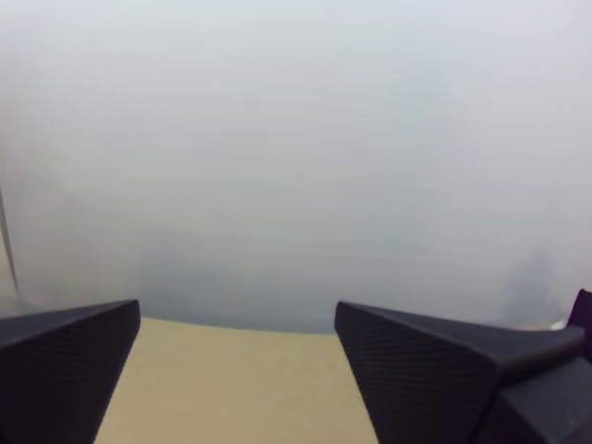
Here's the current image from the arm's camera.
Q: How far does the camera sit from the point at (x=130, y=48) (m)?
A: 0.477 m
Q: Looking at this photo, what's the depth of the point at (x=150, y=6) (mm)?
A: 452 mm
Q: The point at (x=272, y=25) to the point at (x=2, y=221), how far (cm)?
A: 75.1 cm
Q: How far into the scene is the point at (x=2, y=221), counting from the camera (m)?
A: 0.579 m
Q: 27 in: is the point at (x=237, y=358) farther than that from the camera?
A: nope
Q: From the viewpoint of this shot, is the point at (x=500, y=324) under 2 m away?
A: yep
